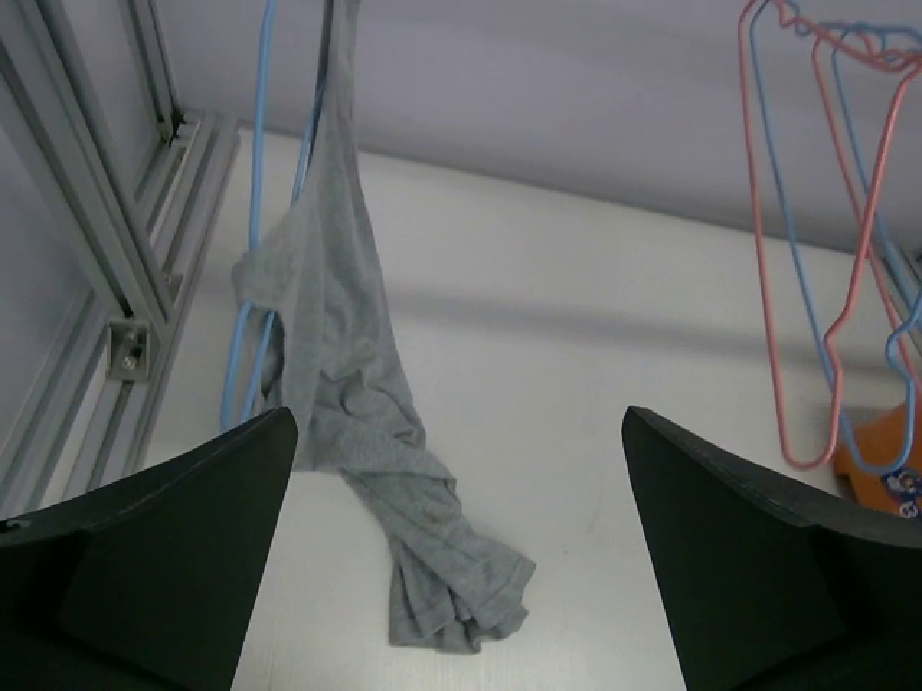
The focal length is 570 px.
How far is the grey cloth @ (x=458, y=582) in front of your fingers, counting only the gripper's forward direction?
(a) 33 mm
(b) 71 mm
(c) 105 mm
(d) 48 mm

(b)

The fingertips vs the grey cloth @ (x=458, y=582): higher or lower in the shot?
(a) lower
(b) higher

(b)

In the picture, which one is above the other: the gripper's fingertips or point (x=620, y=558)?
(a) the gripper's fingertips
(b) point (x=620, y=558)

(a)

